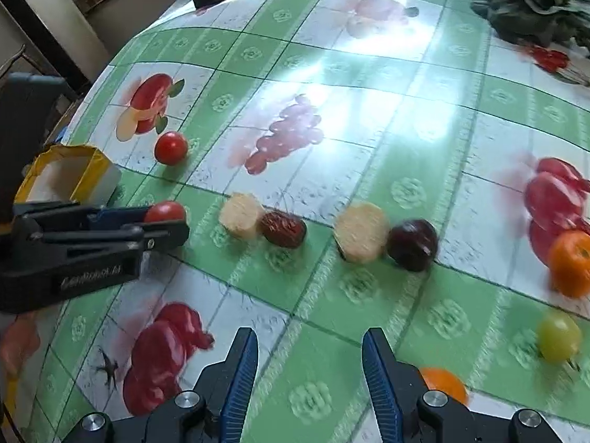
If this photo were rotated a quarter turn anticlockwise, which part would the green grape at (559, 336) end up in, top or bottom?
top
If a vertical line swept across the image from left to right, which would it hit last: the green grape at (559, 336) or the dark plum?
the green grape
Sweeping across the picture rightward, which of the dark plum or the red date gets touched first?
the red date
